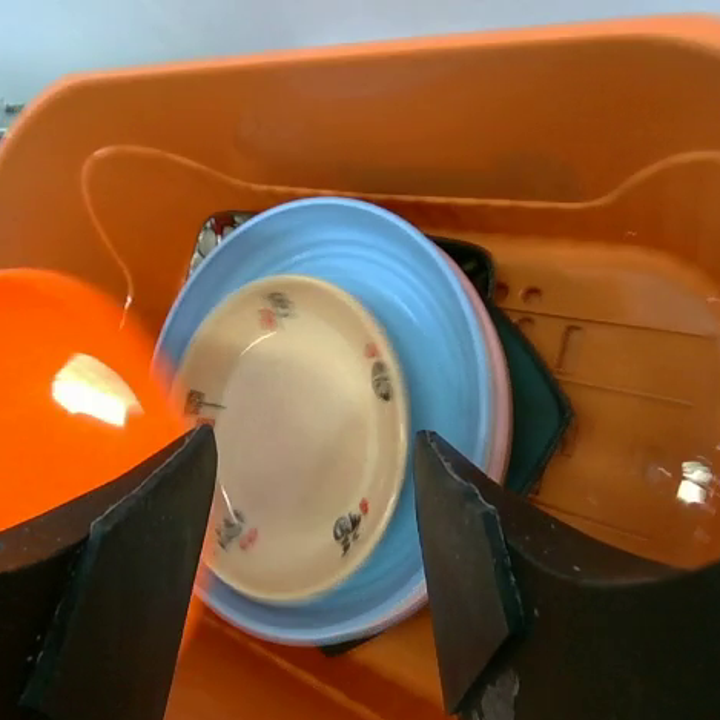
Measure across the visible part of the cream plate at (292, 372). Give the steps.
True size ≈ 14.6 cm
Opposite edges: (277, 276), (323, 592)
Size in pixels = √((323 − 277)² + (592 − 276)²) = 319 px
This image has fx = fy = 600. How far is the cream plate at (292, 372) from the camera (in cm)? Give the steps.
Depth = focal length × true size / size in pixels = 600 × 14.6 / 319 = 27.5 cm
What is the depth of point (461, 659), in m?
0.099
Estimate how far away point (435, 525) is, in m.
0.123
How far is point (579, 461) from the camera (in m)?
0.286
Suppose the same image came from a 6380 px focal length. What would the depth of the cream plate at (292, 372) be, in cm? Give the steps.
Depth = focal length × true size / size in pixels = 6380 × 14.6 / 319 = 292.0 cm
